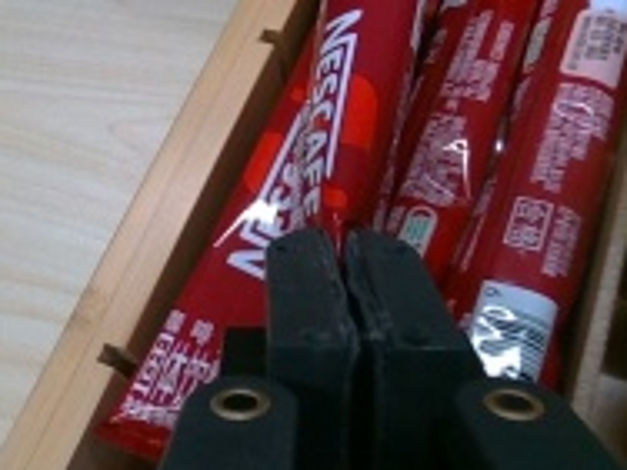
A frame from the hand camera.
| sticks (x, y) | [498, 91] |
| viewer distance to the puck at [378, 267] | not in view |
